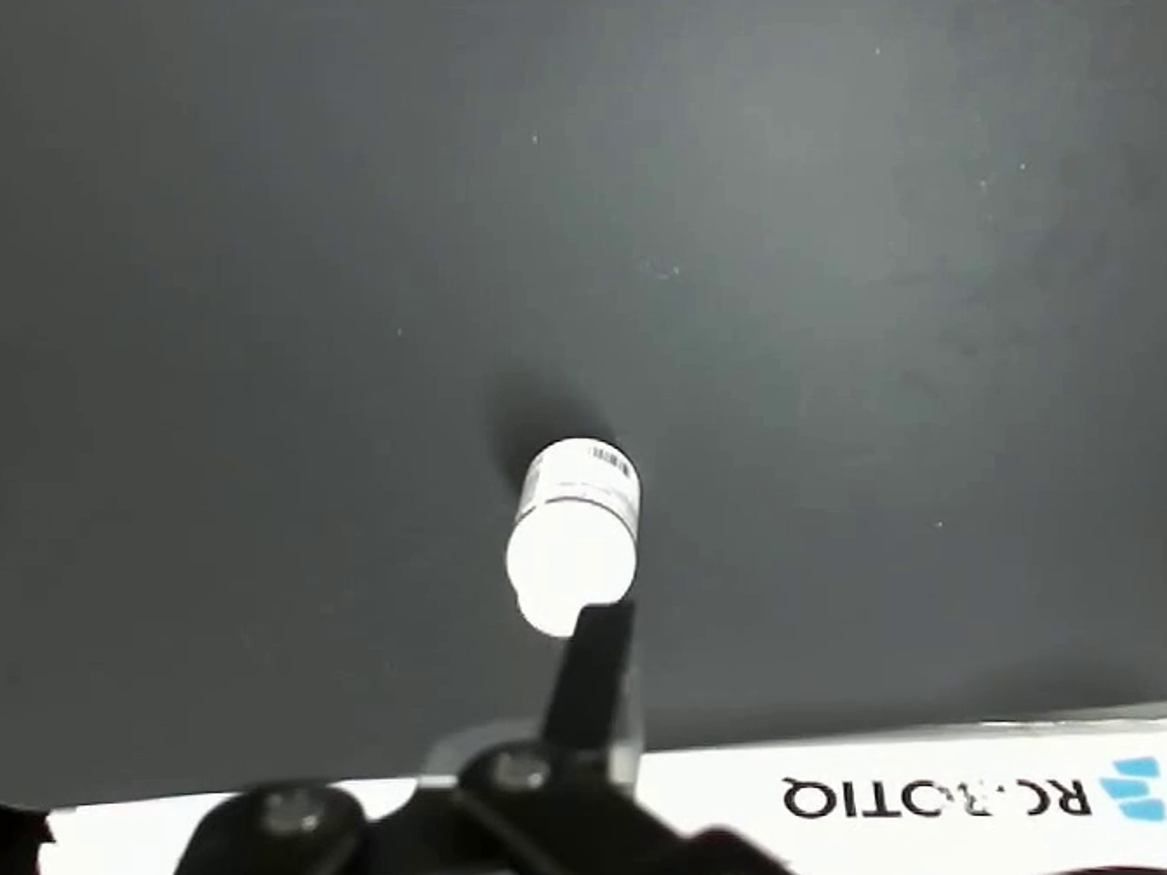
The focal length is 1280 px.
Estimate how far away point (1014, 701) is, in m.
0.71
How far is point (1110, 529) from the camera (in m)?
0.66
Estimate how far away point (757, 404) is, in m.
0.61
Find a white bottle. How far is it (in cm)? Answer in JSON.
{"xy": [571, 554], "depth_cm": 54.4}
